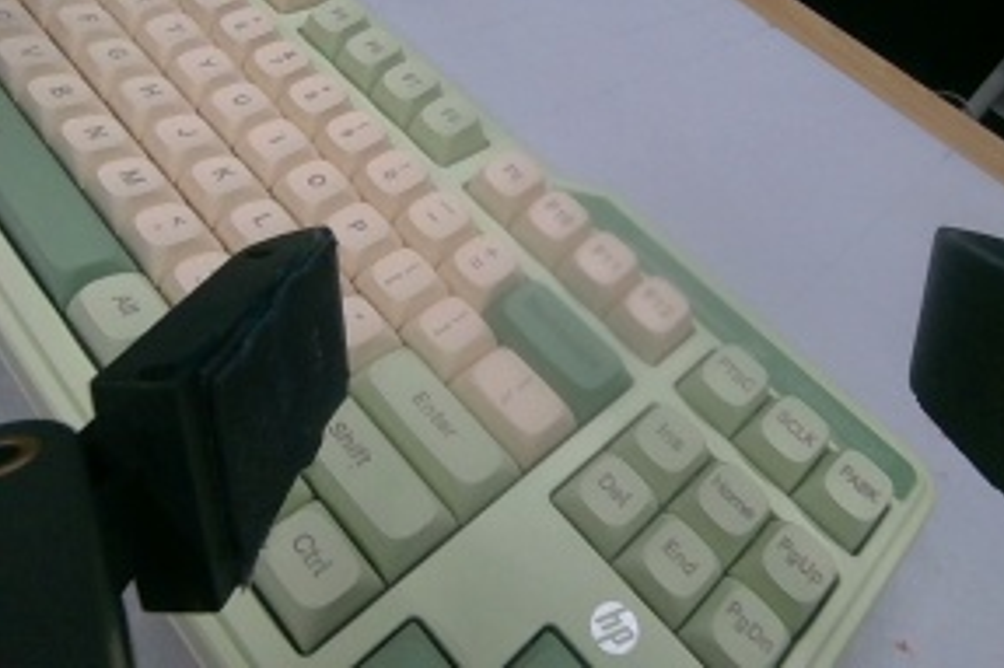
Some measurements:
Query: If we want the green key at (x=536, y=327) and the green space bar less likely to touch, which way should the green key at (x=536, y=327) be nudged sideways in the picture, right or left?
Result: Right
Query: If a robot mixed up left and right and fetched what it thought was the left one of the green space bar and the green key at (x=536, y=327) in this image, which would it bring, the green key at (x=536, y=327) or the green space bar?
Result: The green key
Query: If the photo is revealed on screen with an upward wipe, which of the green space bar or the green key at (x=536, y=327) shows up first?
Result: The green key
